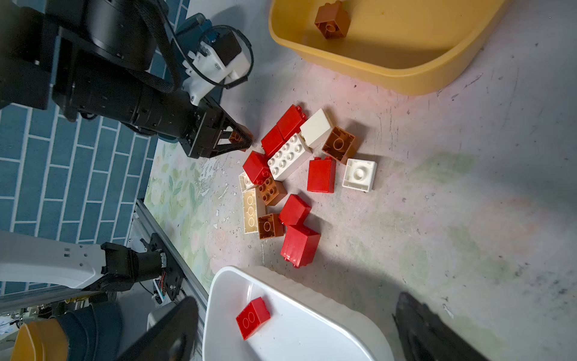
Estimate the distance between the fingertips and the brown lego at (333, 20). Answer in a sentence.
The gap between the jaw tips and the brown lego at (333, 20) is about 28.7 centimetres.
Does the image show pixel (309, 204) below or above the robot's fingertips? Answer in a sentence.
Pixel (309, 204) appears above the robot's fingertips in the image.
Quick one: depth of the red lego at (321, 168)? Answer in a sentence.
As far as I can tell, the red lego at (321, 168) is 25.9 centimetres from the camera.
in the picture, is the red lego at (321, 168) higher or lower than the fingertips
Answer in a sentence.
In the picture, the red lego at (321, 168) appears higher than the fingertips.
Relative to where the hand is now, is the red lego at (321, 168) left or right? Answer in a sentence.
To grasp the red lego at (321, 168), the jaws have to slide right.
